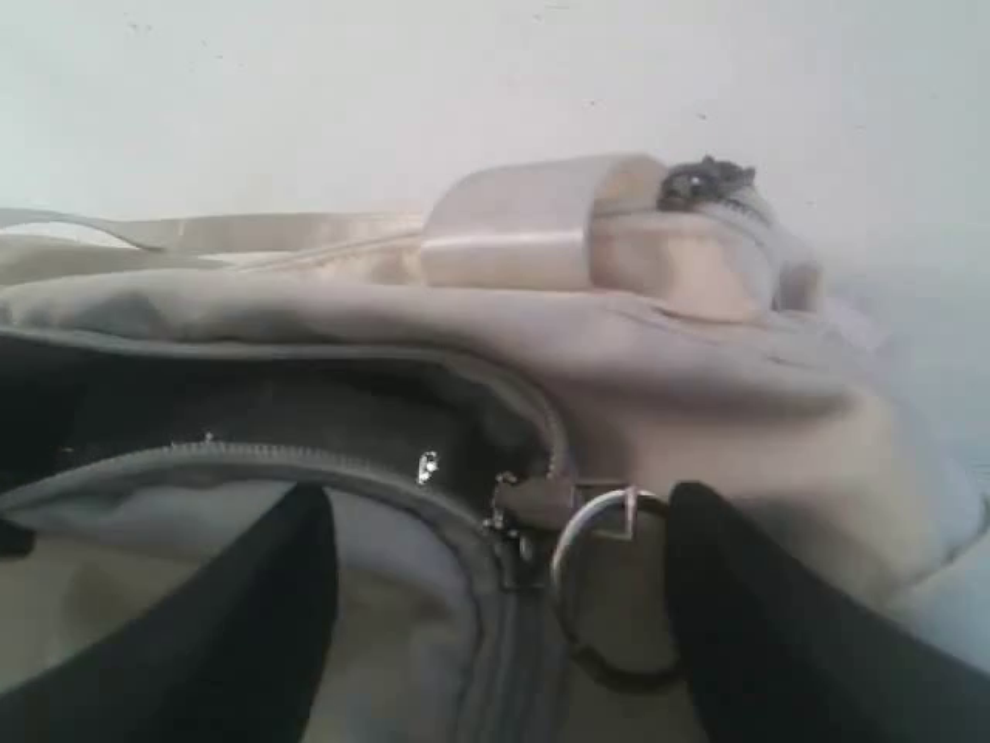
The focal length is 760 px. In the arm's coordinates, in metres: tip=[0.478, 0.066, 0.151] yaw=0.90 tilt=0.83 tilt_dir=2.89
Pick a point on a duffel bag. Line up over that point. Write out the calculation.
Duffel bag: pixel (710, 389)
Going straight down, the gripper lands at: (671, 605)
Error right in the image ≈ 0.032 m
Error up in the image ≈ 0.025 m
Image right, in the arm's axes = (cos(yaw), sin(yaw)) = (cos(0.90), sin(0.90)) = (0.622, 0.783)
Image up, in the arm's axes = (-sin(yaw), cos(yaw)) = (-0.783, 0.622)
Move = error right × image right + error up × image up = 0.032 × (0.622, 0.783) + 0.025 × (-0.783, 0.622) = (0.000, 0.041) m
Target = tip + move = (0.478, 0.066) + (0.000, 0.041) = (0.478, 0.107) m
Length of the move = √(0.000² + 0.041²) = 0.041 m
Lined up before moving (within 0.02 m)? 0.041 ≥ 0.02, so no
